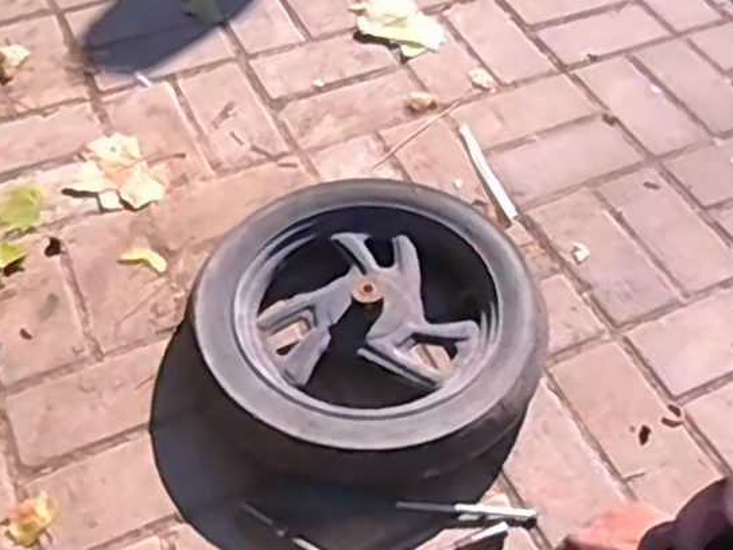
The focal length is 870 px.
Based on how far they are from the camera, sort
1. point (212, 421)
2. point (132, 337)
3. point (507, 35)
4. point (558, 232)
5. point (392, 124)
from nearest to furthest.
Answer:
point (212, 421)
point (132, 337)
point (558, 232)
point (392, 124)
point (507, 35)

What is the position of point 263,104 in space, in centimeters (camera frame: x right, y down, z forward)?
(-13.8, -22.9, 117.4)

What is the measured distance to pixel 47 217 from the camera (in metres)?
1.04

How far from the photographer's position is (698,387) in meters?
0.90

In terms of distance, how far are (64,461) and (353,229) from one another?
0.38 meters

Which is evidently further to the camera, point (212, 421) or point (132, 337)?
point (132, 337)

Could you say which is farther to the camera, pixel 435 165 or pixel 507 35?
pixel 507 35

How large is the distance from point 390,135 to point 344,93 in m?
0.10

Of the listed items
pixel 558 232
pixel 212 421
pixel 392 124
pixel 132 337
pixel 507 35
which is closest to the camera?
pixel 212 421

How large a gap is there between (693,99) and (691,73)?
5.4 cm

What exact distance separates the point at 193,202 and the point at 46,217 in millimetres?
168

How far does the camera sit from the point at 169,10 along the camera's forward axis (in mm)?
1299

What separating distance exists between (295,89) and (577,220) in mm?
425

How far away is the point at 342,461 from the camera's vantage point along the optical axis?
0.80 meters

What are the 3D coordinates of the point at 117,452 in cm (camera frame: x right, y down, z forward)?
(-23.7, 17.0, 84.4)

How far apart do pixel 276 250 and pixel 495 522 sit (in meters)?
0.36

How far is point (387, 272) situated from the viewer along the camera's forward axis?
93.2 cm

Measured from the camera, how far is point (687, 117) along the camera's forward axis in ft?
3.84

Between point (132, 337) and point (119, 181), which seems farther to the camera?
point (119, 181)

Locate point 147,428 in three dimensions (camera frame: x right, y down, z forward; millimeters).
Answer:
(-213, 149, 859)

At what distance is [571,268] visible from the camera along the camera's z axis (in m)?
1.00

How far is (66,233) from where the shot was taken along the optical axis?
1.02 meters

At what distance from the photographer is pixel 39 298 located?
0.97m
